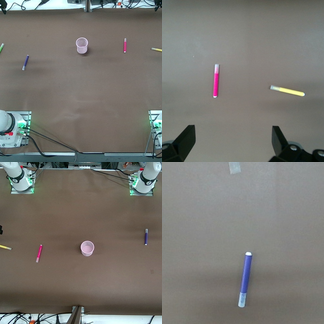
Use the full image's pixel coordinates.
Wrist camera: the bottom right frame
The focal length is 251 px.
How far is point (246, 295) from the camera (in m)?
0.584
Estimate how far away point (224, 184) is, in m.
0.561
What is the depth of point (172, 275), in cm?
59.4
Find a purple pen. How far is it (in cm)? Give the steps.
Pixel: (245, 279)
Opposite edges: (241, 307), (249, 252)
Size in the image = √((249 - 241)² + (307 - 252)²) = 56 px
Actual size ≈ 13.3 cm
Depth = focal length × actual size / size in the image = 251 × 13.3 / 56 = 59.6 cm
